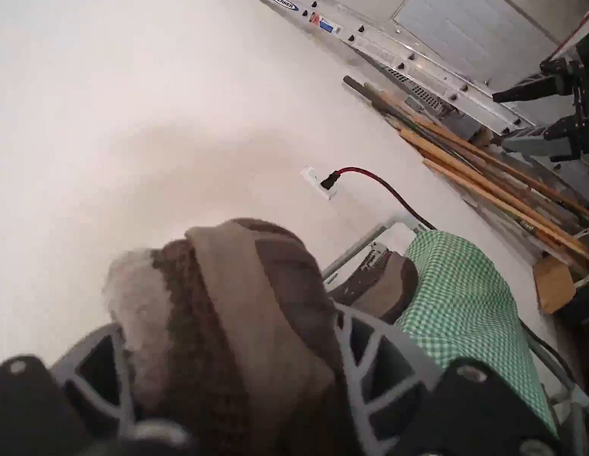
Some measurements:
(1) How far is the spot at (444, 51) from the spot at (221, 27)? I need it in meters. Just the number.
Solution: 2.973
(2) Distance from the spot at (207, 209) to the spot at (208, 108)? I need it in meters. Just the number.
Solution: 0.381
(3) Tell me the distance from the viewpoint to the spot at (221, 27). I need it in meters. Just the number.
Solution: 1.416
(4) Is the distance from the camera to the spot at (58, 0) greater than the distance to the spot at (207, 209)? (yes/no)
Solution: Yes.
